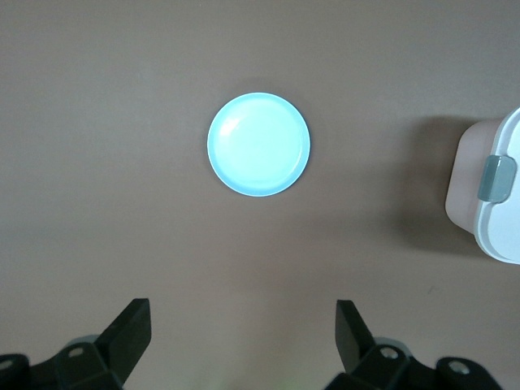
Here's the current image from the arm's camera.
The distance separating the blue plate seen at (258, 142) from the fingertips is 44.4 centimeters.
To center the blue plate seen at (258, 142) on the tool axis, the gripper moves 0.3 centimeters right and 12.8 centimeters up.
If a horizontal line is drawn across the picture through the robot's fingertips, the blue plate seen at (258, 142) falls above it.
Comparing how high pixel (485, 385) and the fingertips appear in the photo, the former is lower.
